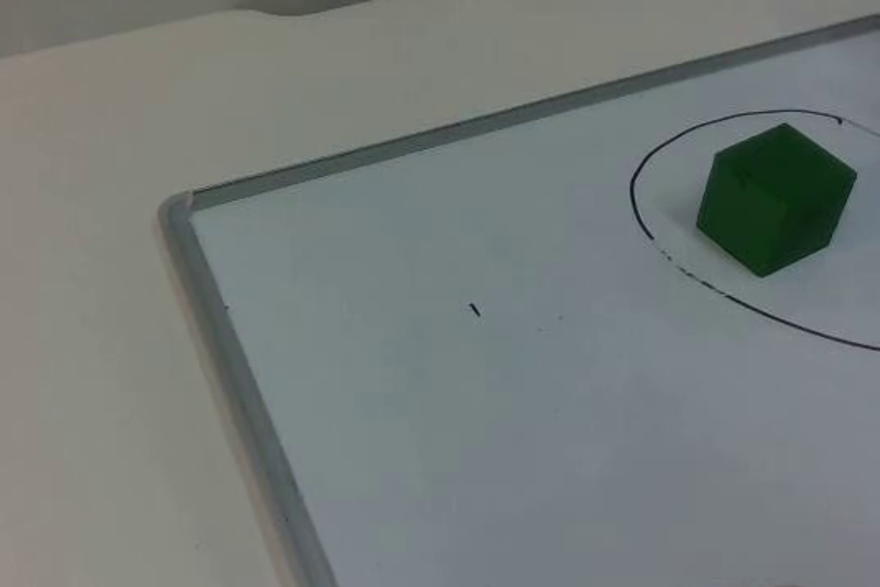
Operator: If the robot picked up the green cube at (x=778, y=189), which horizontal direction would it need to carry it to reach the whiteboard at (x=541, y=423)?
Robot: left
Operator: Would you say the green cube at (x=778, y=189) is narrower than 10 cm? (yes/no)
Robot: yes
Operator: Assuming the green cube at (x=778, y=189) stays put, should the whiteboard at (x=541, y=423) be carried down or up in the picture to reach it?
Robot: up
